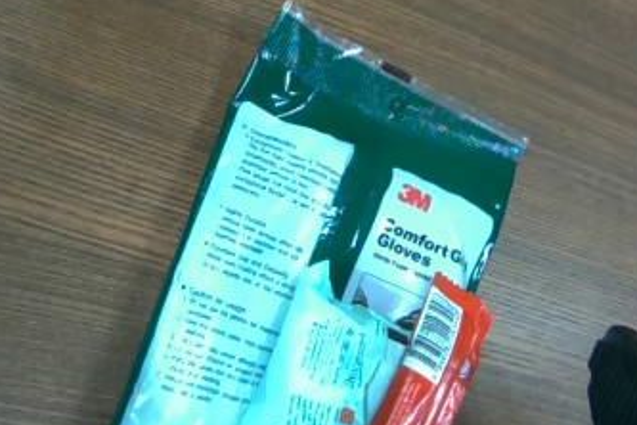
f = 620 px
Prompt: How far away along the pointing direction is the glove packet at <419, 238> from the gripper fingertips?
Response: 15.1 centimeters

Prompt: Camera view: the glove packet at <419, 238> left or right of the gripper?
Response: right

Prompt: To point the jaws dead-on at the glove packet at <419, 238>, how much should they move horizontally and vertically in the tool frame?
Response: right 6.5 centimeters, then down 8.0 centimeters

